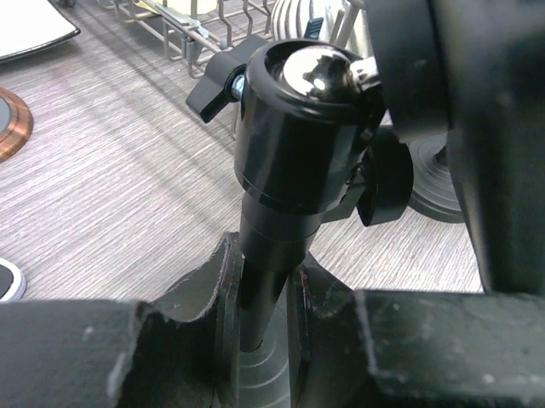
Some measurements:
**How much more must the gripper move forward for its fingers to be level with the wooden disc?**
4.5in

**How far sideways must you move the gripper to be aligned with the wooden disc?**
7.3in left

